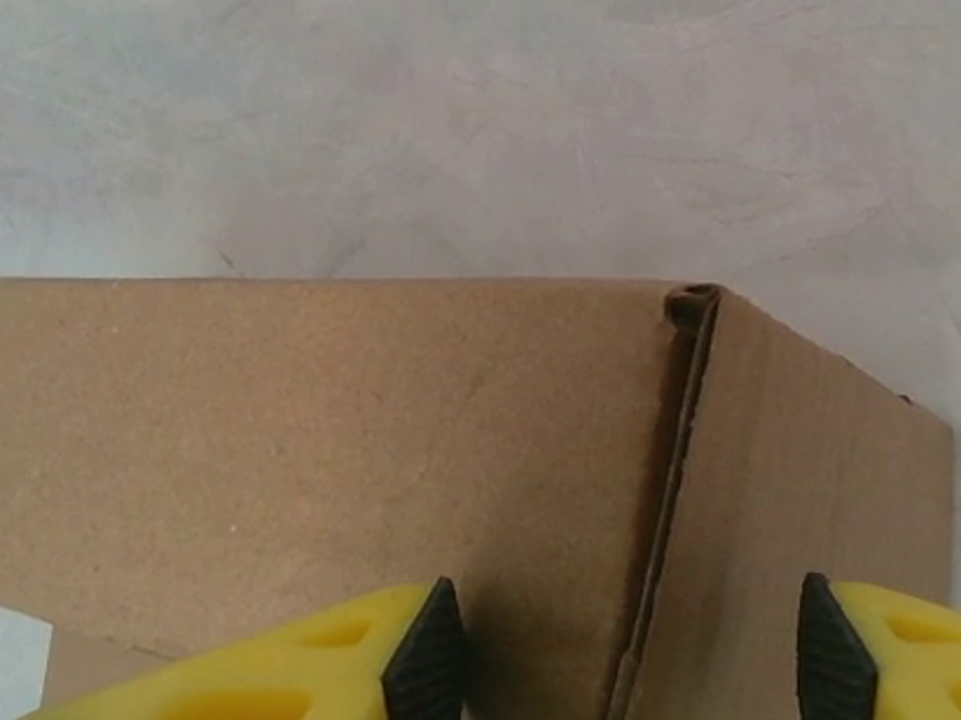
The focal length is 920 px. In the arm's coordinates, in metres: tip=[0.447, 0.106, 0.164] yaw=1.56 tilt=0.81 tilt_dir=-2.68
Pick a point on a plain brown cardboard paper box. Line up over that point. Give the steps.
Plain brown cardboard paper box: at (160, 468)
Going straight down, the gripper lands at: (628, 632)
Gap right in the image ≈ -0.070 m
Gap up in the image ≈ 0.017 m
Image right, in the arm's axes = (cos(yaw), sin(yaw)) = (cos(1.56), sin(1.56)) = (0.011, 1.000)
Image up, in the arm's axes = (-sin(yaw), cos(yaw)) = (-1.000, 0.011)
Move = gap right × image right + gap up × image up = -0.070 × (0.011, 1.000) + 0.017 × (-1.000, 0.011) = (-0.018, -0.070) m
New position = tip + move = (0.447, 0.106) + (-0.018, -0.070) = (0.429, 0.036) m
Length of the move = √((-0.018)² + (-0.070)²) = 0.072 m
Already lined up (within 0.02 m)? 0.072 ≥ 0.02, so no
